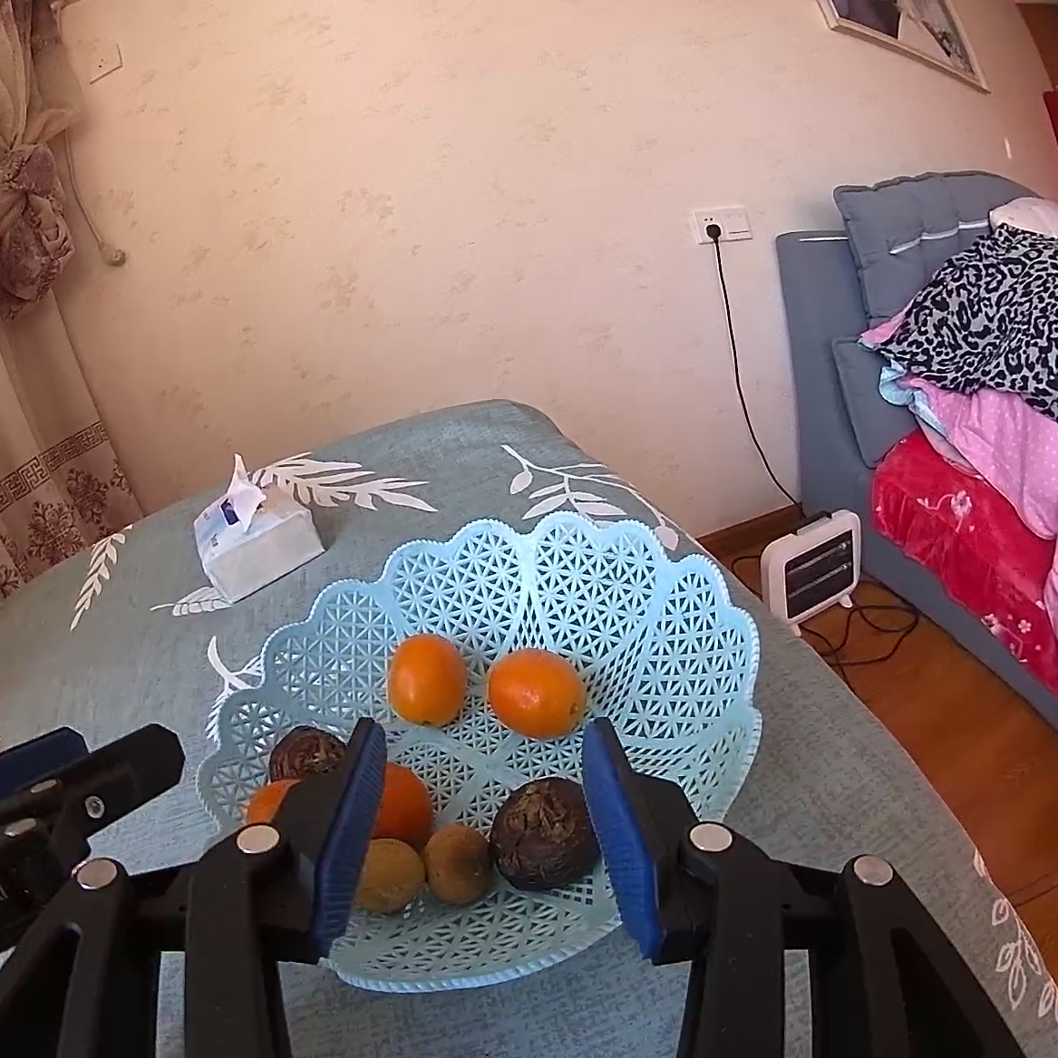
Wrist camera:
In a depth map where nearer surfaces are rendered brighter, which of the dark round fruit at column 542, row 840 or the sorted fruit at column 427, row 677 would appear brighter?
the dark round fruit
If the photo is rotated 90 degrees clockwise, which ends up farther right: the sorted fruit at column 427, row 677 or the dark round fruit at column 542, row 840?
the sorted fruit
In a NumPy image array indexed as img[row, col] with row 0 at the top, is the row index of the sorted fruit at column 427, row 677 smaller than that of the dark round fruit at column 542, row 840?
yes
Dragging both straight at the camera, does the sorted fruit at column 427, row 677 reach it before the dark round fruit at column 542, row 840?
no
